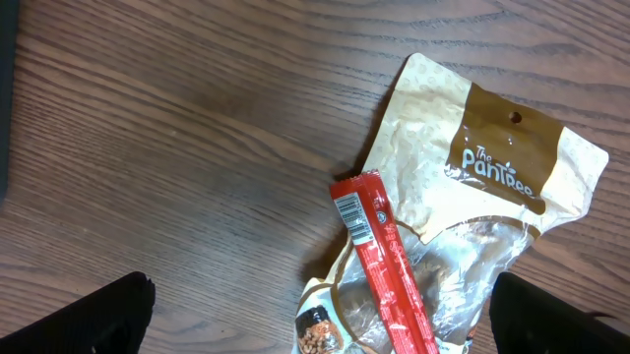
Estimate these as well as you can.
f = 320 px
From where this photo was taken, how far away is the spot at pixel 462,323 (centimeters)? No need to be exact.
22 centimeters
How far does the spot at pixel 333,339 lie from the point of view of this shot (centimeters)? No need to be exact.
22 centimeters
If I'm looking through this camera, how far away is the spot at pixel 343,153 (centimeters)? No need to be exact.
21 centimeters
Is it more than 30 centimeters from the camera to the spot at pixel 231,58?
no
